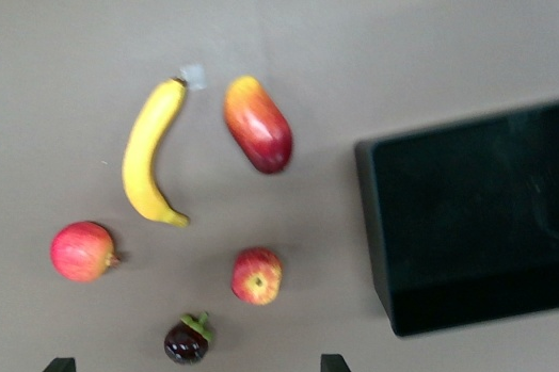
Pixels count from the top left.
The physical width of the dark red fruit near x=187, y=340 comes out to 6 cm.
